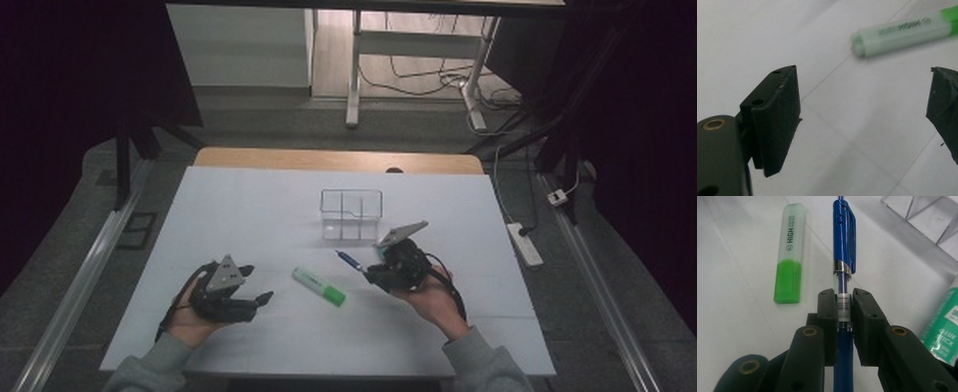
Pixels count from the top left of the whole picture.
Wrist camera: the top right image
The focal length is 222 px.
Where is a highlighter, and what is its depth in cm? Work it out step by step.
Pixel: (923, 28)
Opposite edges: (920, 18), (925, 41)
Span in pixels = √((925 − 920)² + (41 − 18)²) = 24 px
Real span ≈ 2.0 cm
Depth = focal length × real span / span in pixels = 222 × 2.0 / 24 = 18.5 cm
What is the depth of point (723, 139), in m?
0.068
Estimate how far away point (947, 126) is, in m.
0.096
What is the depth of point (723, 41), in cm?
21.5
